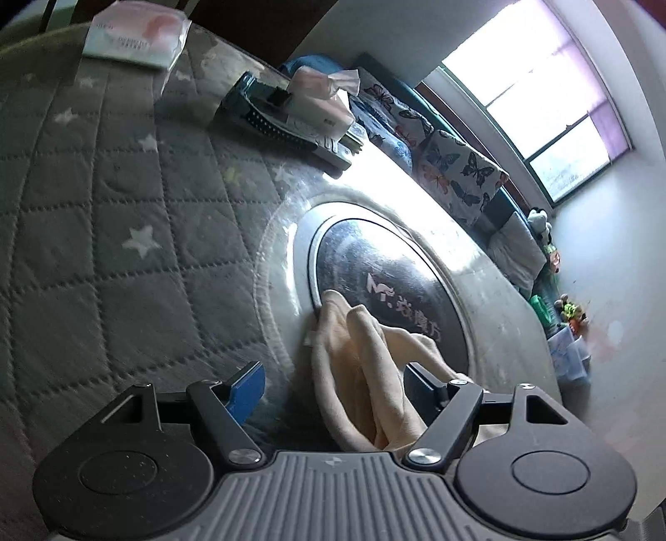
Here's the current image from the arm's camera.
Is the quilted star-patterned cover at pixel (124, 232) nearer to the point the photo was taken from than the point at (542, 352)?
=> Yes.
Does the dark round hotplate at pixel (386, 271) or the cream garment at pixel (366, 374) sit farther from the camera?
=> The dark round hotplate.
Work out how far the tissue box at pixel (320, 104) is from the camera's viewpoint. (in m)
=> 0.330 m.
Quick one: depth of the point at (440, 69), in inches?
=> 77.4 in.
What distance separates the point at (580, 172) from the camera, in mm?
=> 2388 mm.
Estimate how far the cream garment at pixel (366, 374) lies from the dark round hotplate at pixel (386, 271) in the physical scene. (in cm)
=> 16.5 cm.
